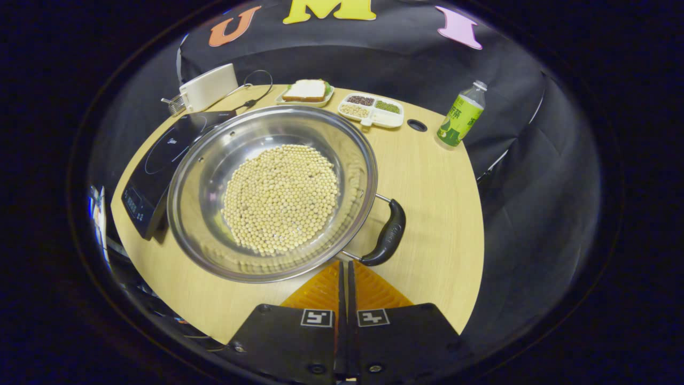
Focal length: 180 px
The photo places the green bottle at column 459, row 114 at a depth of 257mm.
The photo places the steel pot at column 214, row 176 at a depth of 211mm.
The photo places the surface at column 408, row 100 at a depth of 546mm.
